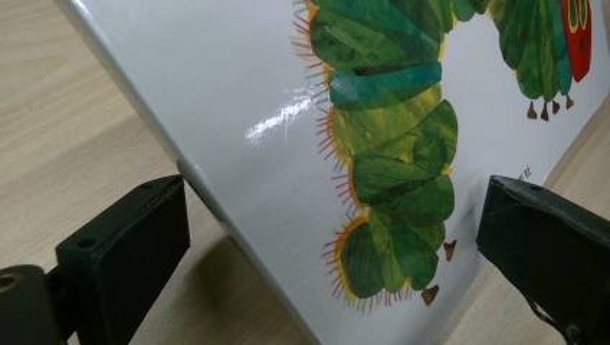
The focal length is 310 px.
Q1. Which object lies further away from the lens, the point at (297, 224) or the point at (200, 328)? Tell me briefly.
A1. The point at (200, 328) is deeper.

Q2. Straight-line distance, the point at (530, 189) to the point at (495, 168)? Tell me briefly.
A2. 0.8 inches

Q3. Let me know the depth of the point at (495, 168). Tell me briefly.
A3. It's about 3.8 inches away.

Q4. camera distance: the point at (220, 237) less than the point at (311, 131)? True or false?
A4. false

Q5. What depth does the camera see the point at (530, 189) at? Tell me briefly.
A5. Somewhere near 3.0 inches.

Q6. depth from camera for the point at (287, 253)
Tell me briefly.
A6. 2.4 inches.

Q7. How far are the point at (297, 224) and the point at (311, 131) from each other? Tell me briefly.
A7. Roughly 0.7 inches.

